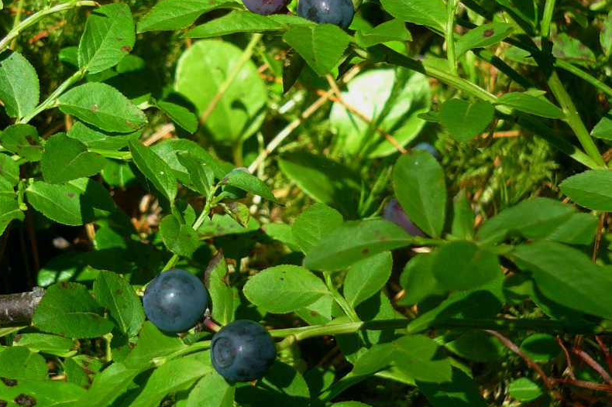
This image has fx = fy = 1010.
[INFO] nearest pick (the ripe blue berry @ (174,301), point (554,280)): point (554,280)
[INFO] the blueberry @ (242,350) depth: 11.9 cm
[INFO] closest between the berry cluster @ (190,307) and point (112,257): the berry cluster @ (190,307)
